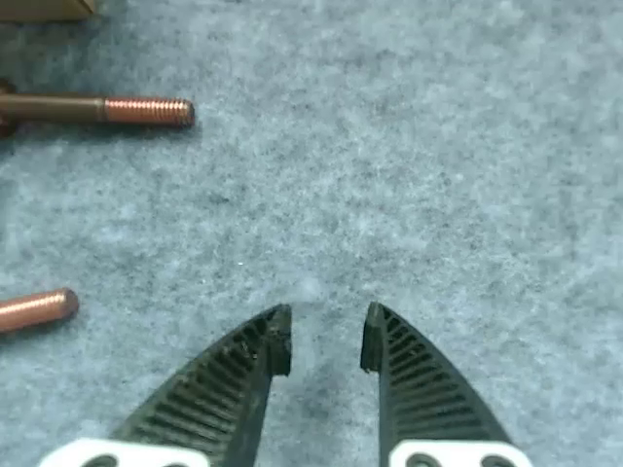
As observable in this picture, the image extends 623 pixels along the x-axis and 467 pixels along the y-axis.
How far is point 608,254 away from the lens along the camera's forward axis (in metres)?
0.134

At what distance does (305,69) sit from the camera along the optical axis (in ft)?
0.488

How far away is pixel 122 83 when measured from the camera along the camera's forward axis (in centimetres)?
15.3

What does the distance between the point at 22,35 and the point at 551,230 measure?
7.66 inches

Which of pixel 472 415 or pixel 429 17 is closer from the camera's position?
pixel 472 415

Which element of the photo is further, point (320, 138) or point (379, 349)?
point (320, 138)

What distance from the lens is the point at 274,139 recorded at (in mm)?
146

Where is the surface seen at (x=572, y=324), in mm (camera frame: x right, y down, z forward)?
(75, 27, 131)

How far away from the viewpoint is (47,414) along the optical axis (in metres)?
0.141

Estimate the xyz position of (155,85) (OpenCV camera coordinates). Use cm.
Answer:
(-5.8, -5.1, 15.2)

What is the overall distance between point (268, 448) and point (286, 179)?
8.3cm

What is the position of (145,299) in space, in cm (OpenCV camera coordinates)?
(-5.7, 2.1, 14.3)

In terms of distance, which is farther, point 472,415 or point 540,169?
point 540,169

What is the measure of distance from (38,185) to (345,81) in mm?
110

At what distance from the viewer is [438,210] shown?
13.9cm

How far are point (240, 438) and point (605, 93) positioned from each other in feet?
0.482

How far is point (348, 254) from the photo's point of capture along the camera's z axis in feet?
0.456

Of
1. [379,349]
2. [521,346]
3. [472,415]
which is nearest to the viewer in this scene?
[472,415]

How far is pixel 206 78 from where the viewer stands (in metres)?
0.151

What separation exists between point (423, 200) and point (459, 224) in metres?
0.013

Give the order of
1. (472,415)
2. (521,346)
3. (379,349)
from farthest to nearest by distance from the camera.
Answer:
(521,346)
(379,349)
(472,415)

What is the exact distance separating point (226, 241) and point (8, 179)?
8.1 cm

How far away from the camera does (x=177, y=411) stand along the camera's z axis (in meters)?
0.085
